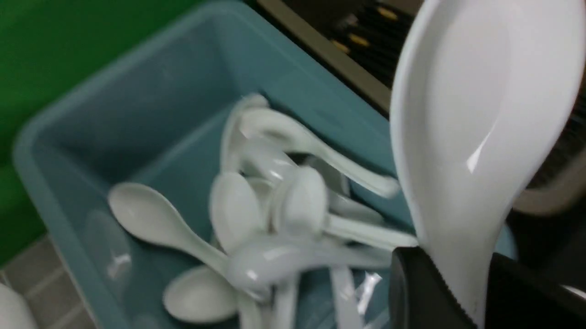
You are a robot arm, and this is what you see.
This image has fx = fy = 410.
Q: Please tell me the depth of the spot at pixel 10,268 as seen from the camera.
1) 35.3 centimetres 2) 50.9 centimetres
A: 1
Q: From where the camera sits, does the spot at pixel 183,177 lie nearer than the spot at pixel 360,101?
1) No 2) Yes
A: 1
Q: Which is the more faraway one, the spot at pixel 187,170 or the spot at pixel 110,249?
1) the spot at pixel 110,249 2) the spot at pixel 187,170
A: 2
